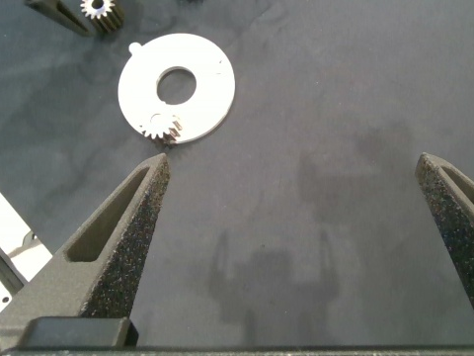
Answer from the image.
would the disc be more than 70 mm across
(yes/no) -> Yes.
